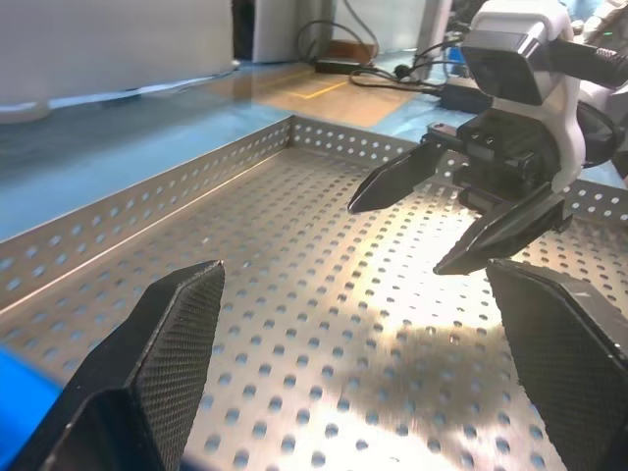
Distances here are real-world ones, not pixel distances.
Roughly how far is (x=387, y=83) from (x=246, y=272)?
31.75 inches

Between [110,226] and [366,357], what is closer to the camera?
[366,357]

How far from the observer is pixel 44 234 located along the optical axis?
0.777 ft

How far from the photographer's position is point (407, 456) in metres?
0.163

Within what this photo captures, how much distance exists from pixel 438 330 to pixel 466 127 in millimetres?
122

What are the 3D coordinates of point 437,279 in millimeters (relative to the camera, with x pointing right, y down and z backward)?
(89, 31, -276)

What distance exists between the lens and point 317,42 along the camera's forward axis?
1074 mm

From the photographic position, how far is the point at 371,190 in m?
0.234

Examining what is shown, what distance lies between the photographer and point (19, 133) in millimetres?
448

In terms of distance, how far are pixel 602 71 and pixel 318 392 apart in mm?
194

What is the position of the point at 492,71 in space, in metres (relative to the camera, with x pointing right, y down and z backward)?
(0.091, -0.084, -0.194)

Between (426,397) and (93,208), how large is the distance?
9.55 inches

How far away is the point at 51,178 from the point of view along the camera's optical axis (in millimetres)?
364

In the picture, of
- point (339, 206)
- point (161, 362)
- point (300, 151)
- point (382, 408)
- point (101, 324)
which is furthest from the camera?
point (300, 151)

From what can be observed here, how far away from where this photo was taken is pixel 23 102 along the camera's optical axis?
49.1 cm

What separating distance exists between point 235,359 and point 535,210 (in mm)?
172

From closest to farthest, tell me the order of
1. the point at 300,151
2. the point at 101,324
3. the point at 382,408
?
the point at 382,408
the point at 101,324
the point at 300,151

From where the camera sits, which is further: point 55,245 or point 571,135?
point 55,245

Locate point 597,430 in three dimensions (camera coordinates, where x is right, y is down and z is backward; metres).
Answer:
(0.048, 0.033, -0.064)

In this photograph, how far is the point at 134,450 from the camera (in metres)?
0.061

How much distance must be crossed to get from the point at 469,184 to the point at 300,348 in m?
0.145

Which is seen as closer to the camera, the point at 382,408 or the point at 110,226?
the point at 382,408

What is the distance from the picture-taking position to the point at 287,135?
49.3 cm
